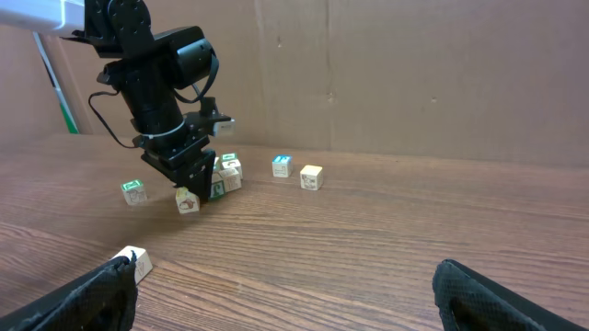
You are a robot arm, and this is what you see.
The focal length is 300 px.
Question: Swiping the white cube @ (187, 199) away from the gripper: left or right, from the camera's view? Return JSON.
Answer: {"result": "left"}

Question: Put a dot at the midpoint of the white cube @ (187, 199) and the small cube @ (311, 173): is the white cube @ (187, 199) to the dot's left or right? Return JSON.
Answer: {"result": "left"}

